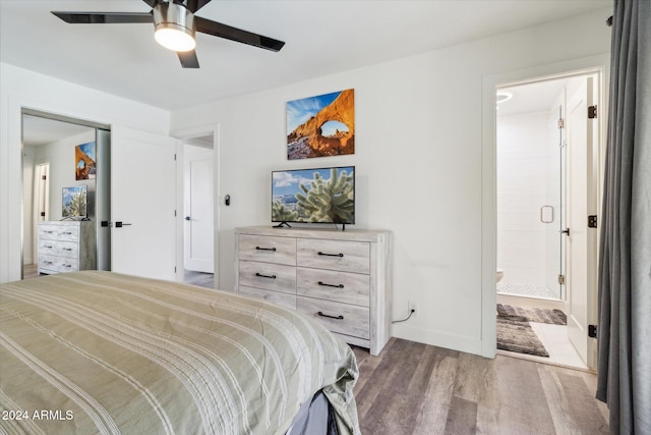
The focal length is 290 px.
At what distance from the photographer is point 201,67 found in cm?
274

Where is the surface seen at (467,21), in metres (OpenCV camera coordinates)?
(0.99, -1.37, 2.04)

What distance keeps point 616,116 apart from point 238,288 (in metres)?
2.93

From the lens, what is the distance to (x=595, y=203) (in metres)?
2.04

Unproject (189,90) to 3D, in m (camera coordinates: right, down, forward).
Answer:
(-1.53, -1.43, 3.29)

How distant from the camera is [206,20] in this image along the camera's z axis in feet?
5.36

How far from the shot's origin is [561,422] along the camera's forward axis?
1.57 meters

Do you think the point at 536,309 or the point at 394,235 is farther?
the point at 536,309

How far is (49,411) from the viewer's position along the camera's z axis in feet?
1.89

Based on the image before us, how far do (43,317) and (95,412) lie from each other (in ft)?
2.47

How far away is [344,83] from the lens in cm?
280

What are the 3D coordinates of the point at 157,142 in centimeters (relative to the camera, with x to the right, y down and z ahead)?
(-216, -96, 374)

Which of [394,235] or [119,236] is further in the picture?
[119,236]

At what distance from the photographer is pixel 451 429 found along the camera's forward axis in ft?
4.98

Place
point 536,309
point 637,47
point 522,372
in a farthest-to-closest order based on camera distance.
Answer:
1. point 536,309
2. point 522,372
3. point 637,47

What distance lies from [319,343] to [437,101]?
2169 mm

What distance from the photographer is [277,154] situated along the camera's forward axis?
3199mm

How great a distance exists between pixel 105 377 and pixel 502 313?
355 cm

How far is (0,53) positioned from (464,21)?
3750mm

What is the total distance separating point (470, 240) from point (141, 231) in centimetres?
361

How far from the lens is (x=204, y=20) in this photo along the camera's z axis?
1.63 meters

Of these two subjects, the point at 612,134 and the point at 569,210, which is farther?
the point at 569,210

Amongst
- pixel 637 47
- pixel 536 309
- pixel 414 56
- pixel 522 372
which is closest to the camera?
pixel 637 47
